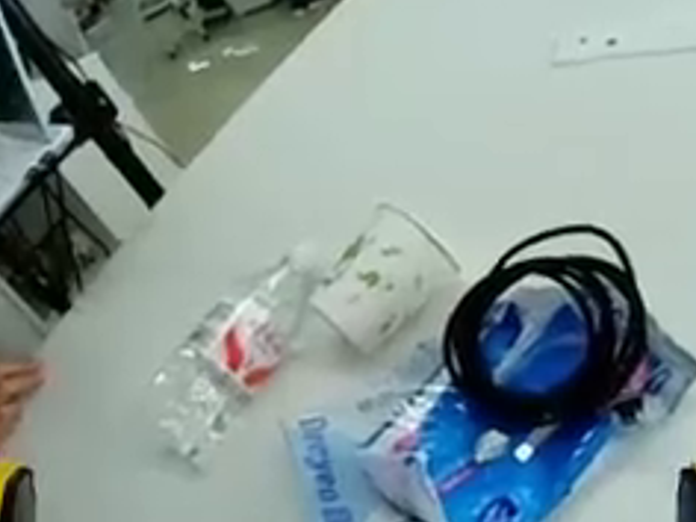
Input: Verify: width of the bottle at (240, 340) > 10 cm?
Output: nope
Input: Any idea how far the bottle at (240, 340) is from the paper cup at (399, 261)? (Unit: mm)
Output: It's about 119 mm.
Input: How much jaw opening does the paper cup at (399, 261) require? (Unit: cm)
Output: The paper cup at (399, 261): about 7.8 cm.
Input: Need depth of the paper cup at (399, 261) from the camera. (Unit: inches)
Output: That's 14.7 in.
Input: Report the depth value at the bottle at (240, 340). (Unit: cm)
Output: The bottle at (240, 340) sits about 40.0 cm away.
